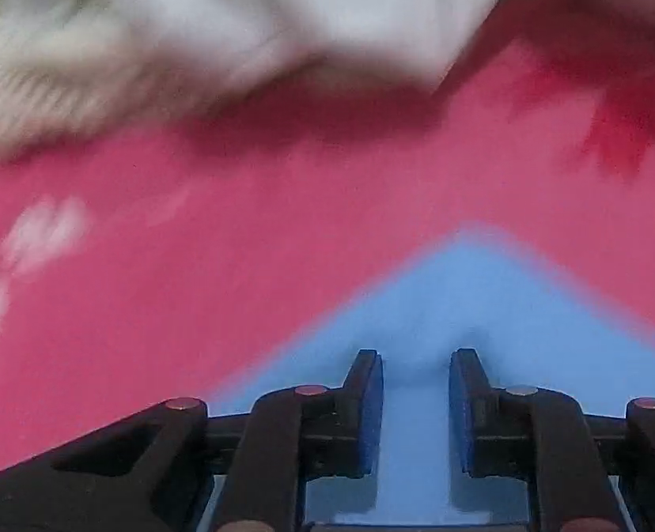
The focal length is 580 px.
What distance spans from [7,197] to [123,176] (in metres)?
0.072

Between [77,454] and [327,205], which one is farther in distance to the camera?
[327,205]

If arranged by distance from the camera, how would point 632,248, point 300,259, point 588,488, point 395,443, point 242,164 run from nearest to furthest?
point 588,488 < point 395,443 < point 632,248 < point 300,259 < point 242,164

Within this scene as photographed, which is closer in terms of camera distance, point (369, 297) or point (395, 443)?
point (395, 443)

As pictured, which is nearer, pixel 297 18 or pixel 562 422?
pixel 562 422

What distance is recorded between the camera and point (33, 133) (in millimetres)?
285

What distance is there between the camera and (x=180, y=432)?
3.25 inches

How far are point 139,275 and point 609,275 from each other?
0.167m

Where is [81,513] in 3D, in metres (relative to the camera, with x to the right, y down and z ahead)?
(-0.029, 0.028, 0.060)

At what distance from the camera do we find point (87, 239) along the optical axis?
239mm

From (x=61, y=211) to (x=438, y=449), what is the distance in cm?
20.0

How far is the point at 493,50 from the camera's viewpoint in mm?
267

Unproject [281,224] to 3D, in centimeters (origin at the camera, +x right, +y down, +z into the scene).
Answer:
(-1.7, -1.5, 22.2)

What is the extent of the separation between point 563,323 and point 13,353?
0.643 ft

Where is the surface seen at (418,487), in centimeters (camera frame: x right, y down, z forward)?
(2.2, 5.6, 14.2)

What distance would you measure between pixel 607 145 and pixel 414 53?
8.4 cm

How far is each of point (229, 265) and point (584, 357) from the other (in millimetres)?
125

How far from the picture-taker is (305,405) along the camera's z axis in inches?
3.76

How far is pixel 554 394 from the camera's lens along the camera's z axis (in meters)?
0.093

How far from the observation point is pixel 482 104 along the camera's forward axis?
0.244 m

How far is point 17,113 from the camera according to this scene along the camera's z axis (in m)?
0.279

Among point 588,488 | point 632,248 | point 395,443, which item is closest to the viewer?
point 588,488

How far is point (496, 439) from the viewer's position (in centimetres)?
8.9
